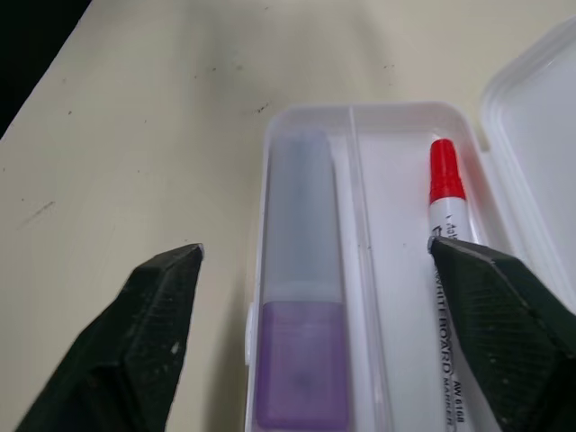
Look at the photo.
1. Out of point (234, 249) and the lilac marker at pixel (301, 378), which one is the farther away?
point (234, 249)
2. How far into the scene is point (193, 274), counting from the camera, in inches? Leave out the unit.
4
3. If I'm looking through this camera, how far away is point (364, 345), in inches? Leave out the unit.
5
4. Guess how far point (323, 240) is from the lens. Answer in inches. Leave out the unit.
5
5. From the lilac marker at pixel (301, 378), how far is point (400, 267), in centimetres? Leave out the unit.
6
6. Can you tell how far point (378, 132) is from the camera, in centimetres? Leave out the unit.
17
